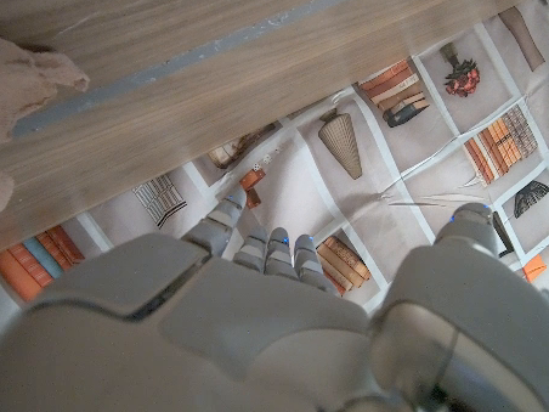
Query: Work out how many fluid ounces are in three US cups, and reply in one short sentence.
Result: Three US cups hold 24 US fluid ounces.
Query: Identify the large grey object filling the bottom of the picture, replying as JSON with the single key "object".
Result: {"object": "robot hand"}
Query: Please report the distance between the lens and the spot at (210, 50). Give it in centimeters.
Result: 25.3 cm.
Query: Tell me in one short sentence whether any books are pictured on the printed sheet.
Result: Yes, several groups of books are pictured on the printed sheet.
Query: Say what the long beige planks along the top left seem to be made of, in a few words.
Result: Wood or wood-look laminate
